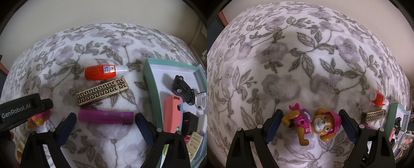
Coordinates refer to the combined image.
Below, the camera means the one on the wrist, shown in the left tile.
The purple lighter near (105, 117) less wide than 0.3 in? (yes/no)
No

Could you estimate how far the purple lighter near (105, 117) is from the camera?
4.1 in

